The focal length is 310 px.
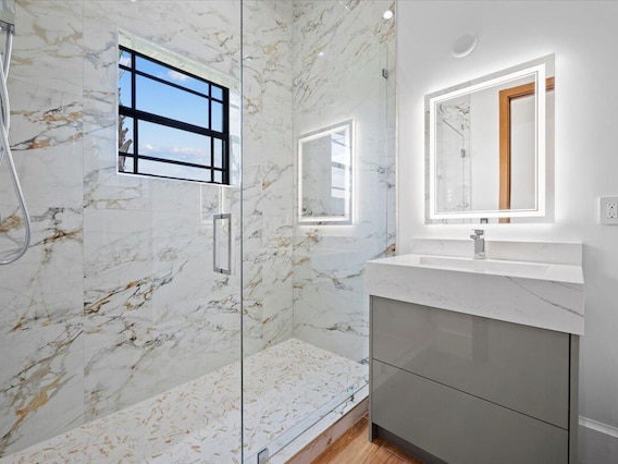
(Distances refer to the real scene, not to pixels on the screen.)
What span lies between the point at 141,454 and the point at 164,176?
1333mm

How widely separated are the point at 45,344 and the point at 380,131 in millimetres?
2109

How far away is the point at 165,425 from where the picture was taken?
150cm

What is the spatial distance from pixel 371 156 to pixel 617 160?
1.13 metres

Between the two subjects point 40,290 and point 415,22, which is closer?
point 40,290

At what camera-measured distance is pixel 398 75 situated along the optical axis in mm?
1901

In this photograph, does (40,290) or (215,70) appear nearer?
(40,290)

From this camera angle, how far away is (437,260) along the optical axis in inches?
64.2

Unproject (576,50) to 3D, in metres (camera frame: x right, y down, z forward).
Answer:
(1.14, -0.77, 1.36)

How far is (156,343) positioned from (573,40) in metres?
2.47

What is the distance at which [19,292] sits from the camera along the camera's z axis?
1.30m

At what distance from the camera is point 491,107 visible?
5.14ft

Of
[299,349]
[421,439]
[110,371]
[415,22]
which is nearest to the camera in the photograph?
[421,439]

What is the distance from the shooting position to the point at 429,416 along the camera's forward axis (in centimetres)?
126

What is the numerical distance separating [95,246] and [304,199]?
1.31 meters

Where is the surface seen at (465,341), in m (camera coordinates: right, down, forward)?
(0.57, 0.40, 1.16)

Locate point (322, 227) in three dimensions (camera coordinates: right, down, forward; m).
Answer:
(0.09, -0.03, 2.17)

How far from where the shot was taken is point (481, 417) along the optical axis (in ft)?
3.71

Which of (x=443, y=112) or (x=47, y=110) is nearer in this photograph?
(x=47, y=110)

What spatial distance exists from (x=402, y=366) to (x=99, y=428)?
1.46m

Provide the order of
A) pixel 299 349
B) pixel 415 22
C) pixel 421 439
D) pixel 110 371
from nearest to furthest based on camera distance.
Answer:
pixel 421 439, pixel 110 371, pixel 415 22, pixel 299 349

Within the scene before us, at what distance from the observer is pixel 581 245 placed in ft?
4.34

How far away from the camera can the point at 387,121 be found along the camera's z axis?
197 cm
